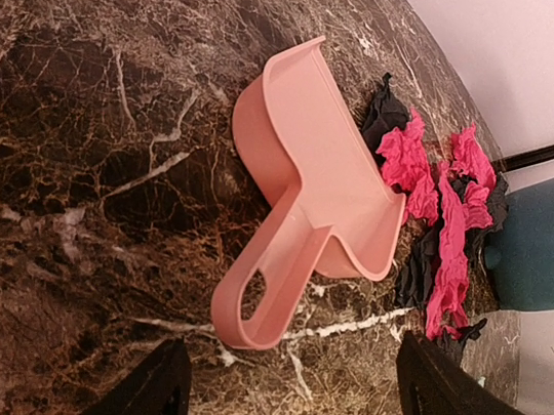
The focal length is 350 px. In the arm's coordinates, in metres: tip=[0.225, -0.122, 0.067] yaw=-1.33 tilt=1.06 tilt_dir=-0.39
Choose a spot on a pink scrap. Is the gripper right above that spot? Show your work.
Pink scrap: pixel (405, 168)
Spot straight below the gripper: (269, 352)
Gap right in the image ≈ 0.171 m
Gap up in the image ≈ 0.113 m
Image right, in the arm's axes = (cos(yaw), sin(yaw)) = (cos(-1.33), sin(-1.33)) = (0.238, -0.971)
Image up, in the arm's axes = (-sin(yaw), cos(yaw)) = (0.971, 0.238)
Move = gap right × image right + gap up × image up = 0.171 × (0.238, -0.971) + 0.113 × (0.971, 0.238) = (0.150, -0.139) m
Goal = tip + move = (0.225, -0.122) + (0.150, -0.139) = (0.375, -0.261) m
Distance to move = √(0.150² + (-0.139)²) = 0.205 m
Lined up (within 0.02 m)? 0.205 ≥ 0.02, so no
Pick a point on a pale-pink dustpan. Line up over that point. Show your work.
Pale-pink dustpan: pixel (297, 117)
Spot straight below the gripper: (269, 352)
Gap right in the image ≈ 0.064 m
Gap up in the image ≈ 0.124 m
Image right, in the arm's axes = (cos(yaw), sin(yaw)) = (cos(-1.33), sin(-1.33)) = (0.238, -0.971)
Image up, in the arm's axes = (-sin(yaw), cos(yaw)) = (0.971, 0.238)
Move = gap right × image right + gap up × image up = 0.064 × (0.238, -0.971) + 0.124 × (0.971, 0.238) = (0.136, -0.033) m
Goal = tip + move = (0.225, -0.122) + (0.136, -0.033) = (0.361, -0.155) m
Distance to move = √(0.136² + (-0.033)²) = 0.140 m
Lined up to begin with (within 0.02 m)? 0.140 ≥ 0.02, so no
